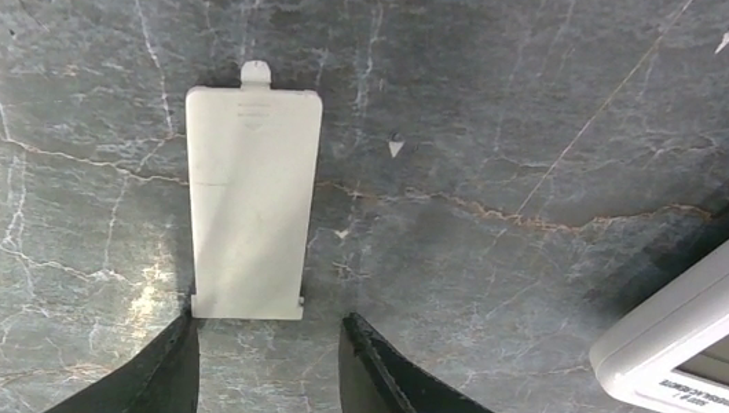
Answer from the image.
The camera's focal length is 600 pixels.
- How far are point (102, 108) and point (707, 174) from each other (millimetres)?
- 121 mm or so.
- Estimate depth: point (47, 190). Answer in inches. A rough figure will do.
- Roughly 4 in from the viewpoint.
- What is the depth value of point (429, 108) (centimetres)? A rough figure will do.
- 11 cm.
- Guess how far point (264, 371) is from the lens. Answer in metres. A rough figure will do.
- 0.16 m or so.
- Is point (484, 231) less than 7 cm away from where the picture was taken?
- no
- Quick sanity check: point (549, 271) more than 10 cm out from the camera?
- yes
